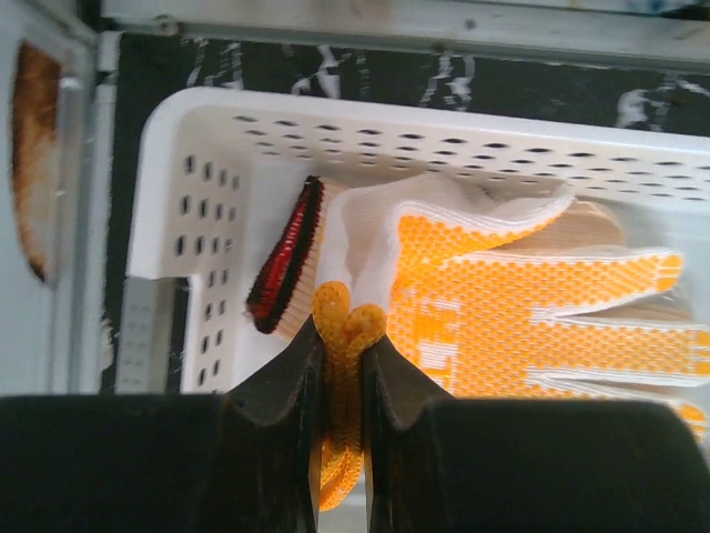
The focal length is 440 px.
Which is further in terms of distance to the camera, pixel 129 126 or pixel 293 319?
pixel 129 126

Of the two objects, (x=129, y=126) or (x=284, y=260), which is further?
(x=129, y=126)

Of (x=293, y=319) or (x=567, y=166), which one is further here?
(x=293, y=319)

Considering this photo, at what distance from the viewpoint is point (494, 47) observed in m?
0.23

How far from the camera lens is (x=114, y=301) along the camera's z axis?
9.21 inches

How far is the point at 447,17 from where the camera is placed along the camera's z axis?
23.5cm

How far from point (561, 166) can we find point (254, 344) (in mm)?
164

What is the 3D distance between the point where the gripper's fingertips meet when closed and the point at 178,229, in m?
0.07

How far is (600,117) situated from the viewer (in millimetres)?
217

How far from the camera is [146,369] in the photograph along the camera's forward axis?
148mm

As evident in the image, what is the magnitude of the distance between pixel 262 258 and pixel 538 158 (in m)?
0.14

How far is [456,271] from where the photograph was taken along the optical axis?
0.19m

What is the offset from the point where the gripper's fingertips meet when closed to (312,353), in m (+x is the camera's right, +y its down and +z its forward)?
(-0.008, 0.001, -0.044)

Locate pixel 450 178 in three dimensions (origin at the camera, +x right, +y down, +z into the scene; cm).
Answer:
(4.9, -4.3, 20.2)

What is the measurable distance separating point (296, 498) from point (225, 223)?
0.15 m

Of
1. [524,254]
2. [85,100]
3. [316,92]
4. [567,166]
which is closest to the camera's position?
[567,166]

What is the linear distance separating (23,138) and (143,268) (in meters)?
0.18

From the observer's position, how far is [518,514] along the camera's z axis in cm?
2.9

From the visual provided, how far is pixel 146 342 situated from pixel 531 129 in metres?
0.15

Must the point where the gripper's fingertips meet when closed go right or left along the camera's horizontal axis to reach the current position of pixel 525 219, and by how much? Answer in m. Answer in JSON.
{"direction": "right", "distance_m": 0.075}

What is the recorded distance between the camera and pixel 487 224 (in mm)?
177

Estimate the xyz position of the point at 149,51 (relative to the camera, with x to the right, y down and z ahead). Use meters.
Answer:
(-0.104, -0.115, 0.227)

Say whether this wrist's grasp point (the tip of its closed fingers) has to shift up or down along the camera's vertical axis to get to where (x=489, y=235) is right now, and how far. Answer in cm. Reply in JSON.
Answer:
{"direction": "up", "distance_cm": 3.3}

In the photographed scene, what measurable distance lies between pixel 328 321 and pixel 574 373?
0.435 ft

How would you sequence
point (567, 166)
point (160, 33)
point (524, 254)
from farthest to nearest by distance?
point (160, 33) > point (524, 254) > point (567, 166)

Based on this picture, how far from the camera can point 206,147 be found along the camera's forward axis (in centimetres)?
16.6

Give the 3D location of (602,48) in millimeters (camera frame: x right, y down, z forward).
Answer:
(138, -120, 232)
